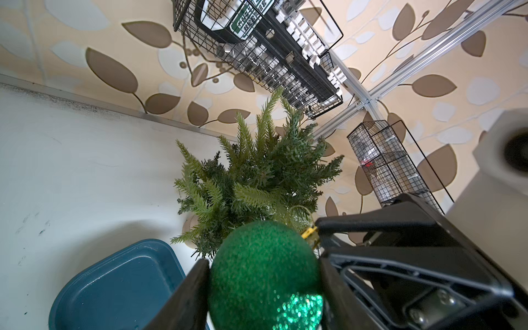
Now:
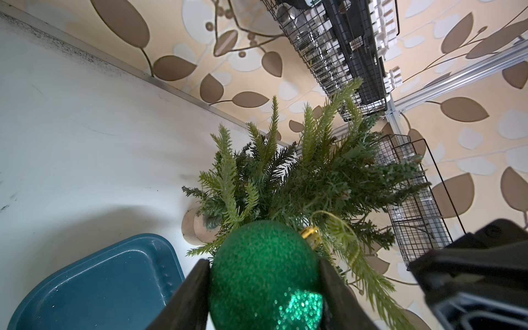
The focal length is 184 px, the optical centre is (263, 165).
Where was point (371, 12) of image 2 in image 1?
[292, 33]
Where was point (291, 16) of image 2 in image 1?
[226, 51]
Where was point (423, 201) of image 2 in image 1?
[410, 179]
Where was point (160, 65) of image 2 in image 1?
[150, 103]
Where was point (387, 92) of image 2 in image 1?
[336, 88]
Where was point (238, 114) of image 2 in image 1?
[226, 130]
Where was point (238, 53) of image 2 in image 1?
[211, 80]
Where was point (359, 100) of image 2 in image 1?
[314, 98]
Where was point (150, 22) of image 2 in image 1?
[136, 72]
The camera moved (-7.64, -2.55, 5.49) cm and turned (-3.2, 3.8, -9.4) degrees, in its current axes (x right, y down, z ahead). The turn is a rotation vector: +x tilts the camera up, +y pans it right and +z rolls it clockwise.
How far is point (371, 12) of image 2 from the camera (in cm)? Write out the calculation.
Same point in image 1: (292, 33)
Lens distortion: small, but non-square pixels can throw off triangulation
Depth ≈ 23.5 cm
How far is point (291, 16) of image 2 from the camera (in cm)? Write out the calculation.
Same point in image 1: (226, 51)
Lens distortion: small, but non-square pixels can throw off triangulation
Depth ≈ 21.1 cm
